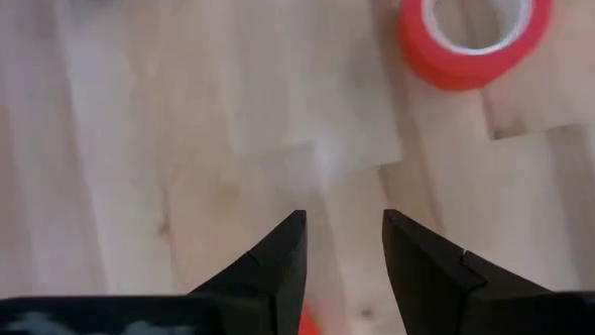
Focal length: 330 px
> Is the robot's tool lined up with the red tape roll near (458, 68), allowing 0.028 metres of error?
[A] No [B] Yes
A
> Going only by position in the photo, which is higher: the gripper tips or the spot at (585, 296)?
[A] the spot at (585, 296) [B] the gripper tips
B
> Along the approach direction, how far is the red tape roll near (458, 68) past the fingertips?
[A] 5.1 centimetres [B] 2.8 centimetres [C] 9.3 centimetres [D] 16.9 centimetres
A
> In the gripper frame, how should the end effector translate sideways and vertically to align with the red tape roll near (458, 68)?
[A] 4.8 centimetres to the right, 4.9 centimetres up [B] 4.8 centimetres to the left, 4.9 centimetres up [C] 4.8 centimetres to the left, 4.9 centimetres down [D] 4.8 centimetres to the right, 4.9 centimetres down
A
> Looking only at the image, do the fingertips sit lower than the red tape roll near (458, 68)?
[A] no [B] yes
B
